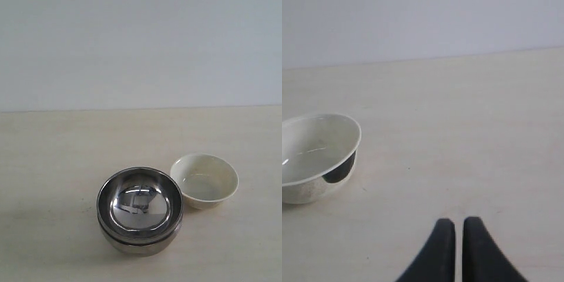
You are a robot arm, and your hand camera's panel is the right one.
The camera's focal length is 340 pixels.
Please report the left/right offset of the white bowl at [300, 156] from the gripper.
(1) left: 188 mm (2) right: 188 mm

(1)

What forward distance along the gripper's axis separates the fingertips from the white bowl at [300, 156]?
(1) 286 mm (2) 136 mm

(1)

